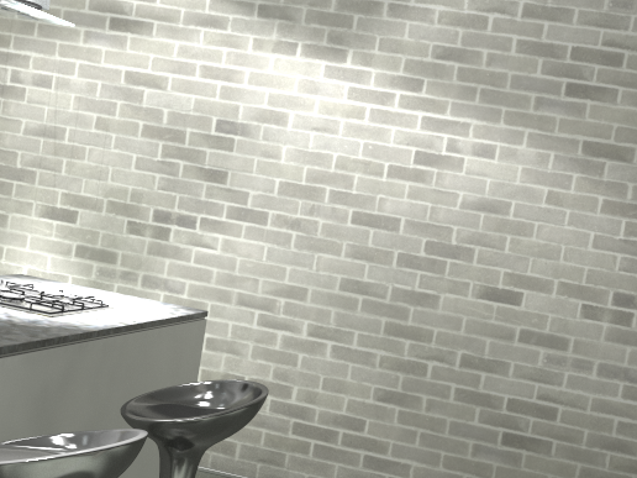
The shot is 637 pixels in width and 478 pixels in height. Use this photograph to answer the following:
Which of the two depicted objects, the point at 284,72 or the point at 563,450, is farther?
the point at 284,72

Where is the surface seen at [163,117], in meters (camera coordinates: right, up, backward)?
(-0.81, 0.63, -5.88)

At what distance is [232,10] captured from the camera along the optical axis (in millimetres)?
5775

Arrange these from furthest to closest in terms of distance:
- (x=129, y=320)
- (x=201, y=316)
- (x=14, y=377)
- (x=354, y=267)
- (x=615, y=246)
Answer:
(x=354, y=267) > (x=615, y=246) > (x=201, y=316) > (x=129, y=320) > (x=14, y=377)

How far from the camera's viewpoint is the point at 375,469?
18.3ft

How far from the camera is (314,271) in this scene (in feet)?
18.6

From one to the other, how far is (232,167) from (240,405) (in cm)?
246

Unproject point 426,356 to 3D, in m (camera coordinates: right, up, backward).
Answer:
(0.55, -0.59, -5.50)

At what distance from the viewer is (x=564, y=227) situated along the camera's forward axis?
5.31m

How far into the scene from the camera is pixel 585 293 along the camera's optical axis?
5.28 m

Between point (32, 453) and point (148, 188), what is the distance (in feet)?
10.7

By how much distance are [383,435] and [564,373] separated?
98cm

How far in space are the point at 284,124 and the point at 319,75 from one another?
0.30 metres

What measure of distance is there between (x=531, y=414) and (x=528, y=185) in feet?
3.71

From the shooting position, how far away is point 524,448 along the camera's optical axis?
5363mm

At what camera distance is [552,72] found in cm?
533

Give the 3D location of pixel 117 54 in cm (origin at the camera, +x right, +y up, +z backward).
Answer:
(-106, 97, -595)

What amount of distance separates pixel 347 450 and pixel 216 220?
4.53 ft

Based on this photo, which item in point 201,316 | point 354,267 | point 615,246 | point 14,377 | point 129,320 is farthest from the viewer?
point 354,267

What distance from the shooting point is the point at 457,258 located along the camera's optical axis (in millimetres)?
5455

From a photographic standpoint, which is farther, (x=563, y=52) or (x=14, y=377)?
(x=563, y=52)

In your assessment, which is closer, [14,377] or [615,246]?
[14,377]

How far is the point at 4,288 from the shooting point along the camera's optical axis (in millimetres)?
4204
